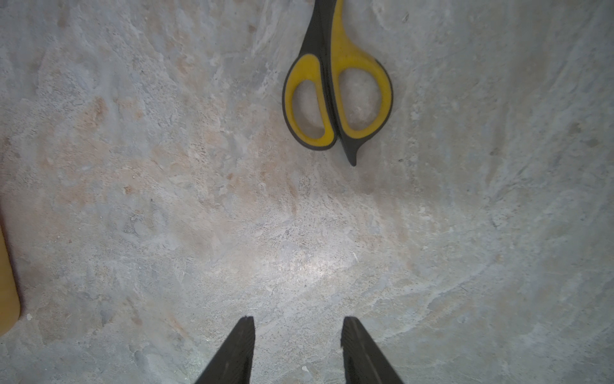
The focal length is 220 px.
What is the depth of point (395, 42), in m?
0.133
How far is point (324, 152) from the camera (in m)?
0.153
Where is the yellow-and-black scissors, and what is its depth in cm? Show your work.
Position in the image: (329, 53)
Opposite edges: (294, 62), (392, 99)
Apparent span = sqrt((392 - 294)^2 + (99 - 62)^2) = 105 px
Actual span ≈ 6.5 cm
Distance from the camera = focal length * actual span / apparent span = 220 * 6.5 / 105 = 13.6 cm
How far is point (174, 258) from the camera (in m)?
0.190
